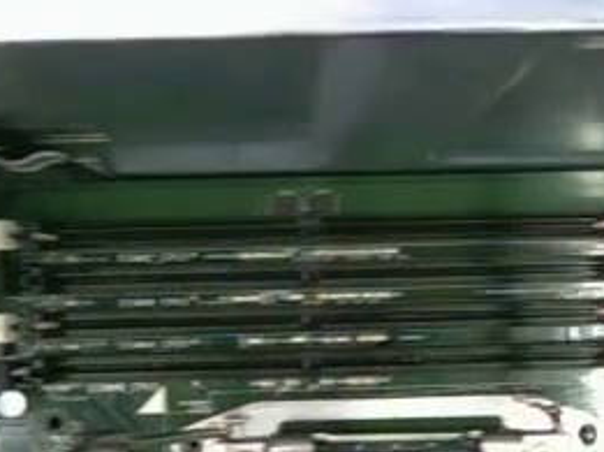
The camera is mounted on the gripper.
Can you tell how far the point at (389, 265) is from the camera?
about 0.219 m
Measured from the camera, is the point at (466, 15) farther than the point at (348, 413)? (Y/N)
N
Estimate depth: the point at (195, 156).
about 0.201 m
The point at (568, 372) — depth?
about 0.219 m
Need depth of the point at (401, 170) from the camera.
about 0.212 m
